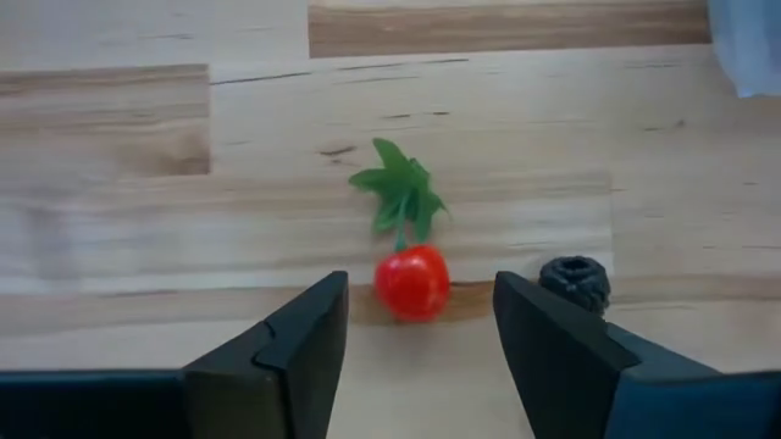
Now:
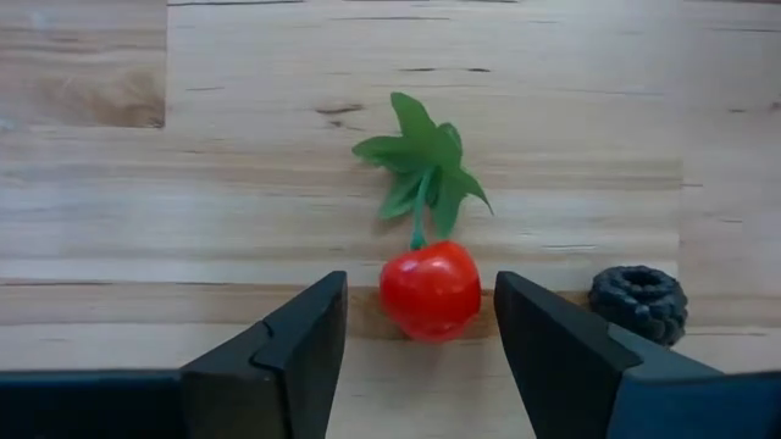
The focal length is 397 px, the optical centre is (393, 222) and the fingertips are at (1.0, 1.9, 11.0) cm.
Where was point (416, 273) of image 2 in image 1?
[400, 271]
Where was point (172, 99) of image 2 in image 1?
[215, 152]
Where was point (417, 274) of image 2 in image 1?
[400, 272]
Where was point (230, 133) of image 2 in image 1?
[257, 174]
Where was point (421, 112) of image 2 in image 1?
[396, 151]
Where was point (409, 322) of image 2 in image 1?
[398, 310]
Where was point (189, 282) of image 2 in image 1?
[229, 288]
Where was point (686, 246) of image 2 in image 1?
[617, 238]
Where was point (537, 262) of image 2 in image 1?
[498, 257]
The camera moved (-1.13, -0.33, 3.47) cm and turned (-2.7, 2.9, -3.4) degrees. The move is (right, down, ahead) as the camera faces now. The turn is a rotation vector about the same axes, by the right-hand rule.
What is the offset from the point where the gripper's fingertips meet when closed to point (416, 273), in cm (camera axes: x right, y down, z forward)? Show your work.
Match in image 1: (400, 271)
Lens distortion: small
With the camera's turn undone = (400, 271) rotated by (2.7, -2.9, 3.4) degrees = (378, 252)
Disparity in x = 378 - 416 = -38 px
Pixels from centre = 378 - 393 = -15 px
Depth = (focal length * move right - pixels from centre * move ahead) / disparity = (397 * (-1.13) - (-15) * 3.47) / (-38) = (-448.61 - (-52.05)) / (-38) = -396.56 / (-38) = 10.4 cm
Right of the camera = (x - centre x) * depth / focal length = (416 - 393) * 10.4 / 397 = 0.6 cm
Down from the camera = (y - centre y) * depth / focal length = (273 - 222) * 10.4 / 397 = 1.3 cm
Offset = (right, down, depth) - fingertips = (0.6, 1.3, 10.4) - (1.0, 1.9, 11.0) = (-0.4, -0.6, -0.6) cm
Would closing now pinch that exact spot? yes
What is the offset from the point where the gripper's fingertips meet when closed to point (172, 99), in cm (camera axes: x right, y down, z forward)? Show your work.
Match in image 1: (215, 152)
Lens distortion: small, but the point shifts too little to triangulate reliably
Estimated depth ≈ 11.2 cm
Right of the camera = (x - centre x) * depth / focal length = (172 - 393) * 11.2 / 397 = -6.2 cm
Down from the camera = (y - centre y) * depth / focal length = (99 - 222) * 11.2 / 397 = -3.5 cm
Offset = (right, down, depth) - fingertips = (-6.2, -3.5, 11.2) - (1.0, 1.9, 11.0) = (-7.2, -5.4, 0.2) cm
Would closing now pinch that exact spot? no
